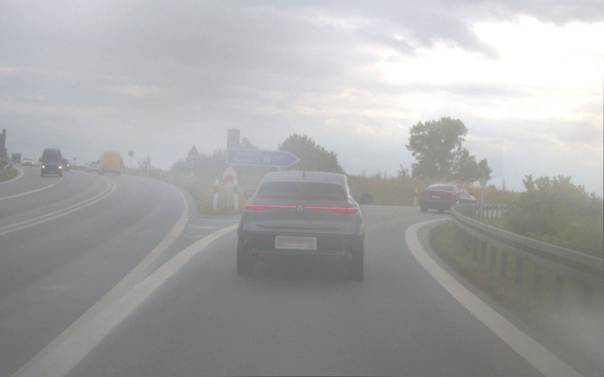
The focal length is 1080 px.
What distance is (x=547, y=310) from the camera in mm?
12692

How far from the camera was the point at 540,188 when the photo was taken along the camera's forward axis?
126 feet

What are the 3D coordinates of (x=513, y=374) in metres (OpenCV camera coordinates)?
(1.62, 1.43, 8.20)

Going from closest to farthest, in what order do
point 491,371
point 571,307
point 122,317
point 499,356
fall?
point 491,371 < point 499,356 < point 122,317 < point 571,307

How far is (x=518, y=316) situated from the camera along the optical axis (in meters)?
11.6

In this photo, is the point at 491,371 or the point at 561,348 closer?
the point at 491,371

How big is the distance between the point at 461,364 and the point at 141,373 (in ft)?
8.54

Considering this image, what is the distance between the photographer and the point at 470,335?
1013 centimetres

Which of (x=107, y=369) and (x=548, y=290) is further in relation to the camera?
(x=548, y=290)

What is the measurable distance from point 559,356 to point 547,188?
29640mm

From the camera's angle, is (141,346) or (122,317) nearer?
(141,346)

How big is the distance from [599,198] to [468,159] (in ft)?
17.3

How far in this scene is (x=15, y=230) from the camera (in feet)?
78.4

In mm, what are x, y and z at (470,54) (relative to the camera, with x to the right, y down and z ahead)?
(5663, -4316, 35832)

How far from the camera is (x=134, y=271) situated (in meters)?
15.2

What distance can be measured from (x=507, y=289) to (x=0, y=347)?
809cm

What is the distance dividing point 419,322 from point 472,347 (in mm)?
1455

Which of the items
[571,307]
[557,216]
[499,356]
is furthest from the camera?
[557,216]

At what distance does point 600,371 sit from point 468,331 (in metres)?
2.10

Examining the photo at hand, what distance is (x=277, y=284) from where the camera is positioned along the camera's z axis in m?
13.7

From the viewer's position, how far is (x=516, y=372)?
332 inches

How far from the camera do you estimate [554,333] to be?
1063cm

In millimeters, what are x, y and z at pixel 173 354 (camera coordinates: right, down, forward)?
(-1003, 1344, 8570)
